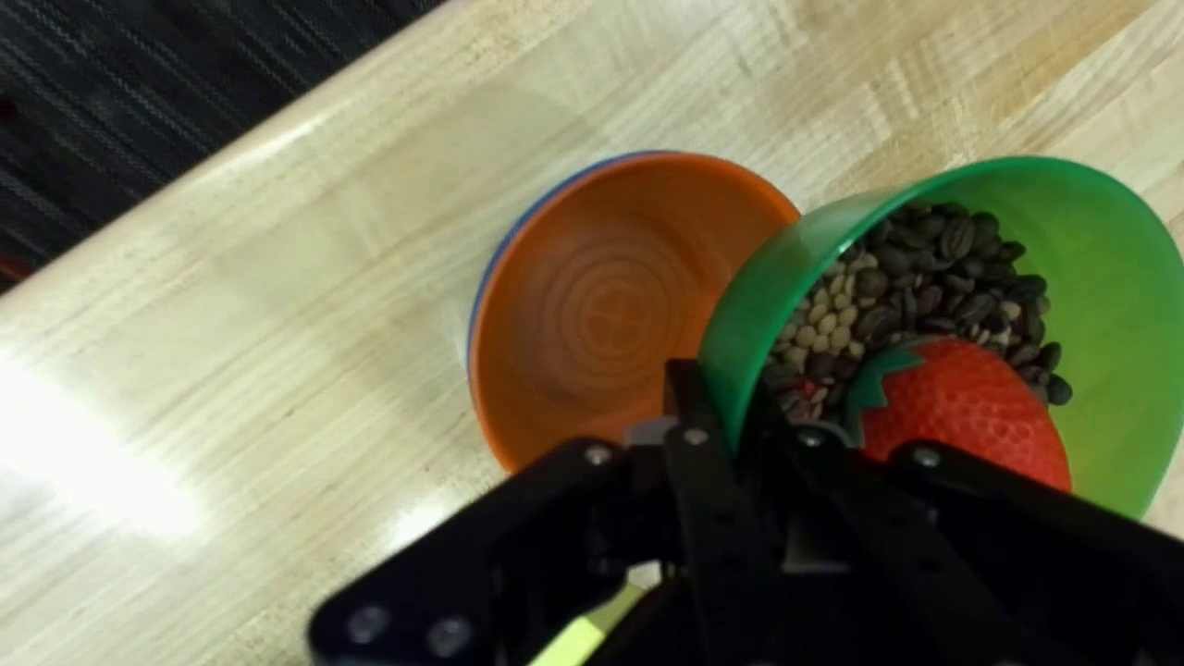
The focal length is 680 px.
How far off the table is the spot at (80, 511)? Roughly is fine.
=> Its height is 0 centimetres.
